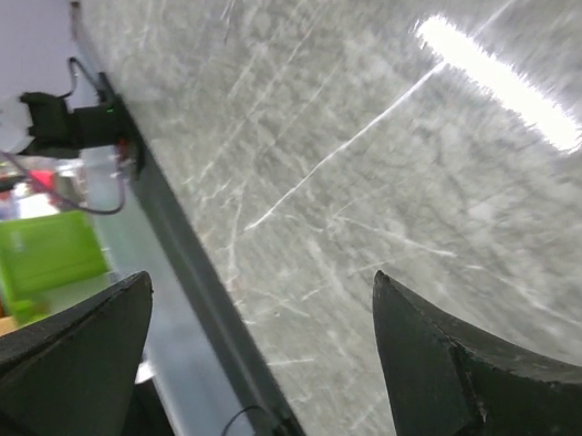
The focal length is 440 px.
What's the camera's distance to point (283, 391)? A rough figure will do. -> 42 cm
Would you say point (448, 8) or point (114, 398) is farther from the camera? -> point (448, 8)
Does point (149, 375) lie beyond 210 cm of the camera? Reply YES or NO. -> NO
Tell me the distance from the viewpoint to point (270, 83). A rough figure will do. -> 32 cm
